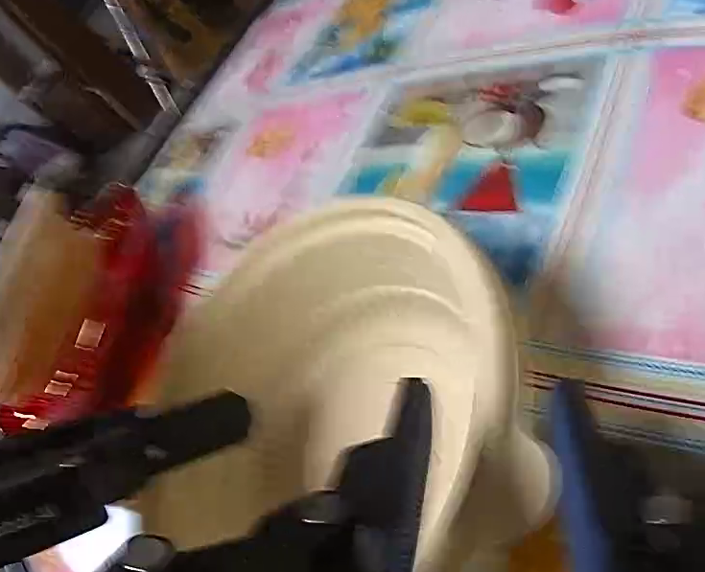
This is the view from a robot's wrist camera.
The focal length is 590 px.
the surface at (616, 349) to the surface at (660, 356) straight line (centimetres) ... 1.4
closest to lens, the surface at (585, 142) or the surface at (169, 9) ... surface at (585, 142)
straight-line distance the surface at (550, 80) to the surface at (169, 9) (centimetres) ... 227.3
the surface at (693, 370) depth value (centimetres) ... 13.4
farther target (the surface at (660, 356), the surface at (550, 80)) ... surface at (550, 80)
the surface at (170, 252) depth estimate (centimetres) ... 39.3
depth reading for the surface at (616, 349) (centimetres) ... 15.3
